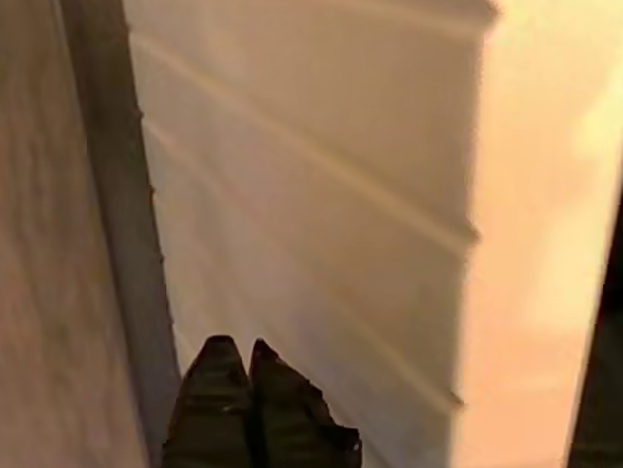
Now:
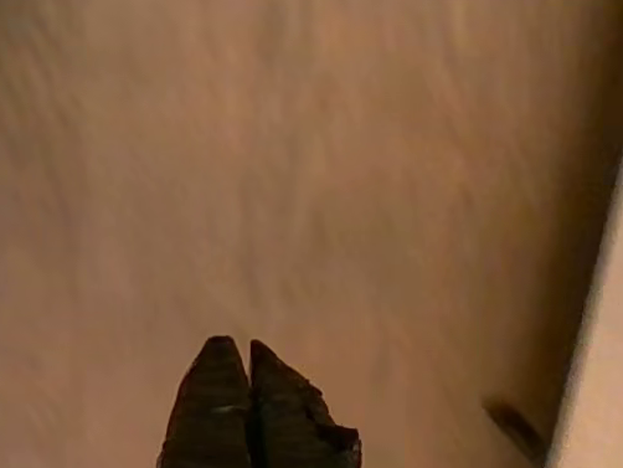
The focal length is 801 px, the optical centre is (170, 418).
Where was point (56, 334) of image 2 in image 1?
out of view
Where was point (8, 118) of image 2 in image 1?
out of view
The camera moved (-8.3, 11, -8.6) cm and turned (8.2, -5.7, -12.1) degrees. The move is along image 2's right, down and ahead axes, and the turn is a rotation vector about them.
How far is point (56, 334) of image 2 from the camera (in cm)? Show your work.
In image 1: out of view, so can't triangulate
Estimated depth ≈ 63.6 cm
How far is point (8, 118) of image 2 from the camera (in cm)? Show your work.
In image 1: out of view, so can't triangulate
Estimated depth ≈ 56.2 cm
